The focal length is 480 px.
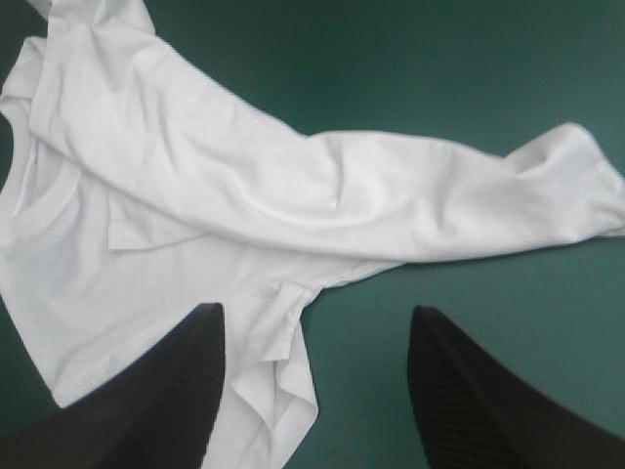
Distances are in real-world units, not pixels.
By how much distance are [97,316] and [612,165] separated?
44.2 cm

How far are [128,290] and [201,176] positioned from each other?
0.395 ft

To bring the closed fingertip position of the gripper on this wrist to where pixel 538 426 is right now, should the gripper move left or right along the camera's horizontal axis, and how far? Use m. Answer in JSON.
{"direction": "right", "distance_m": 0.031}

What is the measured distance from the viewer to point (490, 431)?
0.072 m

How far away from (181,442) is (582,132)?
1.277ft

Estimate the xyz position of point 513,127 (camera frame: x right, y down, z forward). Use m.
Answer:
(0.175, -0.073, 0.421)

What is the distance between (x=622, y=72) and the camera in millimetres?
424

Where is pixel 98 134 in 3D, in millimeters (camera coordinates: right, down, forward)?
(-209, -76, 476)

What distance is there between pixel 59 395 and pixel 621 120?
506 mm

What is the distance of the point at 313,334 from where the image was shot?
0.390 m

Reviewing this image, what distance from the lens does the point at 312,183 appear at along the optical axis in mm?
432

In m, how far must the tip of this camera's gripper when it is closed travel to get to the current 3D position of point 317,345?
0.275

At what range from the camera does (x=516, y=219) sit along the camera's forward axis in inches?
14.72

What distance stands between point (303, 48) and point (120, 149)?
20.5cm

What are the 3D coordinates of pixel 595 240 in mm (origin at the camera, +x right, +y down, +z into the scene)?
(221, 23, 380)

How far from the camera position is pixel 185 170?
0.458 m

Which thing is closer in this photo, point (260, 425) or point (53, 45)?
point (260, 425)

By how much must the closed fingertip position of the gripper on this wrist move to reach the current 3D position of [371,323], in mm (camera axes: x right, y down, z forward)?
(47, 57, 263)

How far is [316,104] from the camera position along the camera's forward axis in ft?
1.514

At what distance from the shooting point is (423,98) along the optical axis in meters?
0.446

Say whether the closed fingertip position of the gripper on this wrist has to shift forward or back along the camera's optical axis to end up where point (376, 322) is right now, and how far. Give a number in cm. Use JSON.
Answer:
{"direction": "forward", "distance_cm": 26.2}

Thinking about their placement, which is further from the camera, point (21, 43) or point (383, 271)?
point (21, 43)

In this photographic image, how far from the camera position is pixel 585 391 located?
1.136ft

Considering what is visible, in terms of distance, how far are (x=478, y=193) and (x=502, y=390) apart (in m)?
0.335
